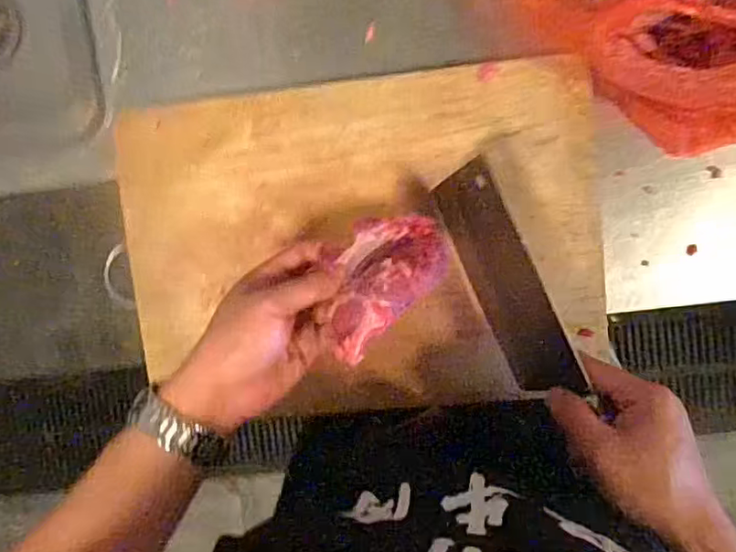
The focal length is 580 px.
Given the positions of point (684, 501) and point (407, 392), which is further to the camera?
point (407, 392)

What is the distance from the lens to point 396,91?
1.538ft

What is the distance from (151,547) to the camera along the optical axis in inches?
13.66

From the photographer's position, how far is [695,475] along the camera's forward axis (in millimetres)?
345

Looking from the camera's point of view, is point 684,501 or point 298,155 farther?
point 298,155

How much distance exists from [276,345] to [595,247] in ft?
0.912

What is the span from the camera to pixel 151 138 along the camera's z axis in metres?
0.474

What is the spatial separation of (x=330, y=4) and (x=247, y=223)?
0.650 feet

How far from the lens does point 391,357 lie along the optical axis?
50.1 cm

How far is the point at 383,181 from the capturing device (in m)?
0.484

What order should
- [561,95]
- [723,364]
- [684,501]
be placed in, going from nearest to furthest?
[684,501] < [561,95] < [723,364]

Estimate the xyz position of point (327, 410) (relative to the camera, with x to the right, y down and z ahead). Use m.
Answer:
(-0.034, 0.114, 0.491)

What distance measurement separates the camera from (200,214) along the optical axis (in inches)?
19.11

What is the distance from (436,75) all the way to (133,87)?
26.3 cm

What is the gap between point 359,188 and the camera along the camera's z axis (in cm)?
48.6

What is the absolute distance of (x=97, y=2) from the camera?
49.6 cm

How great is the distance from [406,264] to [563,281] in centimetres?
19.9

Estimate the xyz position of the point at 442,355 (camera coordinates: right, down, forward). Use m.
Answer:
(0.064, 0.069, 0.498)

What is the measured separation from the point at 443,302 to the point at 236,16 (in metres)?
0.299

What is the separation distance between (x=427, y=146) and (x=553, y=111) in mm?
102

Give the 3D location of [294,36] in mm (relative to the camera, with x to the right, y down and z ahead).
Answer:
(-62, -204, 495)

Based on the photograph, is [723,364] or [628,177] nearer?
[628,177]

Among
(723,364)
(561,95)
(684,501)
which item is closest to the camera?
(684,501)
